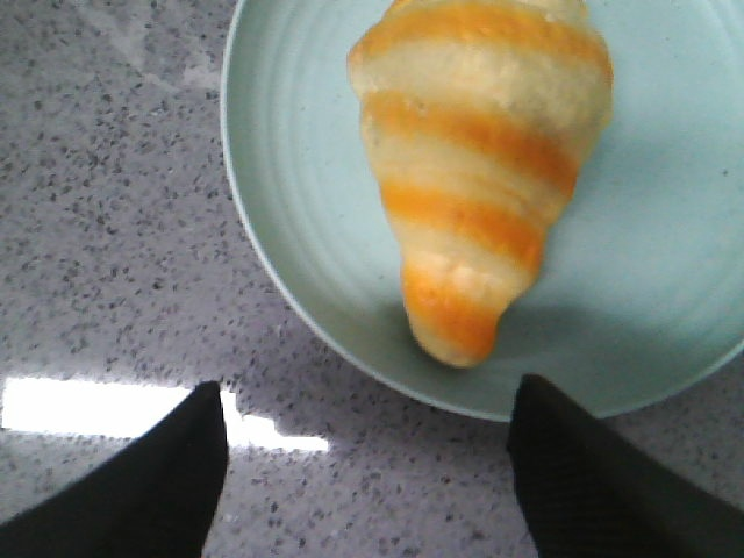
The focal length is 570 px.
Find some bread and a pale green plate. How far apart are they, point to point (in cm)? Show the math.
Bread: at (483, 174), depth ≈ 16.4 cm
Pale green plate: at (303, 249), depth ≈ 19.6 cm
Difference across the image ≈ 5.9 cm
Depth difference = 19.6 − 16.4 = 3.2 cm
Total distance = √(difference across the image² + depth difference²) = √(5.9² + 3.2²) = 6.7 cm
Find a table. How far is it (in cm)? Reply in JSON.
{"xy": [106, 407], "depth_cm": 20.1}
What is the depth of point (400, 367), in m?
0.182
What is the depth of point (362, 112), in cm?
18.4
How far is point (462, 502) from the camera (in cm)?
20.0
